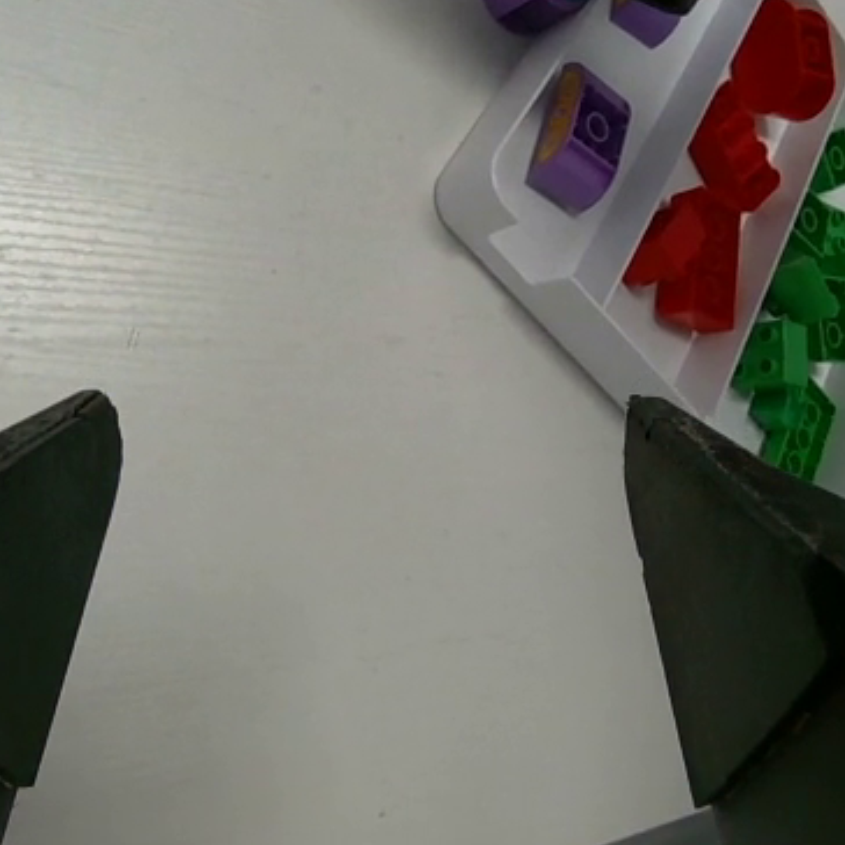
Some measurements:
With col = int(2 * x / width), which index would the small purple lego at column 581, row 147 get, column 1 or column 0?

column 1

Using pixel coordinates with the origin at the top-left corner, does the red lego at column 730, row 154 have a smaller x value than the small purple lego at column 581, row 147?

no

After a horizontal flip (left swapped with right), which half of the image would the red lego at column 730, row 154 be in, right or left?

left

